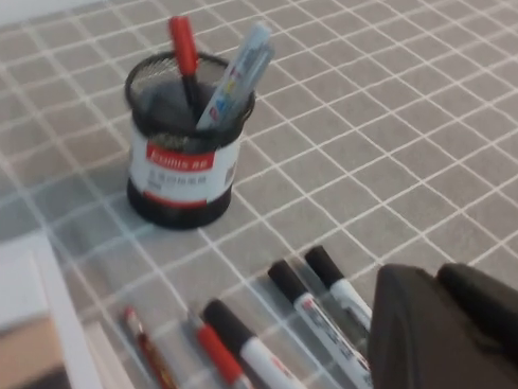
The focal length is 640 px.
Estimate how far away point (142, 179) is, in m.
0.457
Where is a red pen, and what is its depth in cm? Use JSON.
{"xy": [183, 48], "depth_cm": 45.0}
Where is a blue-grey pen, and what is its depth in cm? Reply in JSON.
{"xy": [234, 73], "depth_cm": 43.5}
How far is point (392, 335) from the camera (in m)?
0.102
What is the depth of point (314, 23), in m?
0.705
